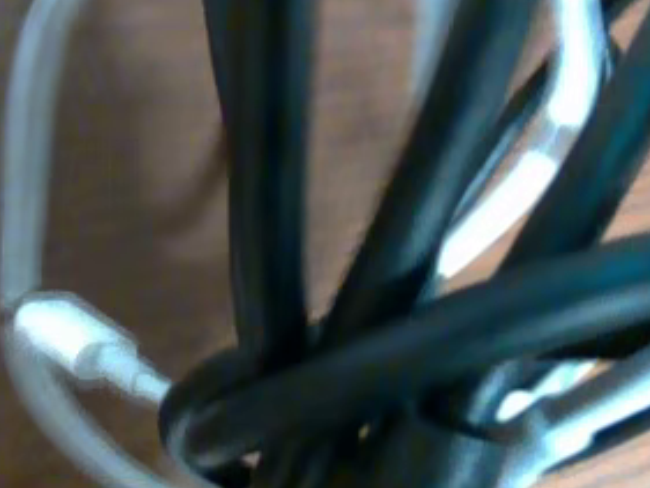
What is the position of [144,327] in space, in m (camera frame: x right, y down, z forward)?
(-0.031, 0.015, 0.129)

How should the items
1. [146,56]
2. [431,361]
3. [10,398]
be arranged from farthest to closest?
[146,56], [10,398], [431,361]

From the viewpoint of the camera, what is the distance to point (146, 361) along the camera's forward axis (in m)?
0.124

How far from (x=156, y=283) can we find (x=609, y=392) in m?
0.088

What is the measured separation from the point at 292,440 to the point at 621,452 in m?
0.132

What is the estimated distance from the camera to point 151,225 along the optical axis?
0.134m

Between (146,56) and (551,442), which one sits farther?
(146,56)

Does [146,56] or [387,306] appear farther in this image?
[146,56]

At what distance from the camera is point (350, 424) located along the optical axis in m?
0.066

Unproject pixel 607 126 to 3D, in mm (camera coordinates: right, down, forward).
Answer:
(24, -10, 65)

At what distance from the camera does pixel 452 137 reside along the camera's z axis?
0.065 metres

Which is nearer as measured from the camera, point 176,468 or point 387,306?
point 387,306

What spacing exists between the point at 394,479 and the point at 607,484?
0.433 feet

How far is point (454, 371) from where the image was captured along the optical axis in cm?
6.1

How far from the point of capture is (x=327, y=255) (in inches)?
5.89

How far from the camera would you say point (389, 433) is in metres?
0.063

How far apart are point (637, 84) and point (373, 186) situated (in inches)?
3.69

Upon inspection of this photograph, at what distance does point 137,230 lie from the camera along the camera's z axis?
132mm

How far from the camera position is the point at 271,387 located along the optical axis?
2.74 inches

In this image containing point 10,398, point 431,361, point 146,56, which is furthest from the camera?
point 146,56

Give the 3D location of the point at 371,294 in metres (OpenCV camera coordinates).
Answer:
(0.004, 0.005, 0.067)

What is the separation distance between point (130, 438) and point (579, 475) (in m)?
0.103

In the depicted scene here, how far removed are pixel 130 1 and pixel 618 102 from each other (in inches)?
4.01
